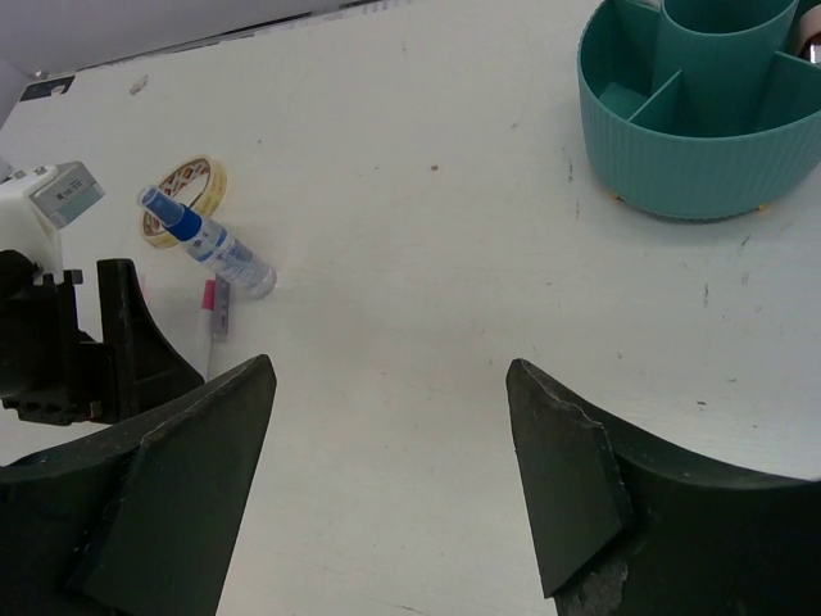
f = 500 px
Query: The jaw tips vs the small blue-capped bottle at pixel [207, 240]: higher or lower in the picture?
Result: Lower.
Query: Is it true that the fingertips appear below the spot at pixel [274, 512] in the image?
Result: No.
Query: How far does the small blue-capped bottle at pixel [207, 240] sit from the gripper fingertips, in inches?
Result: ~10.6 inches.
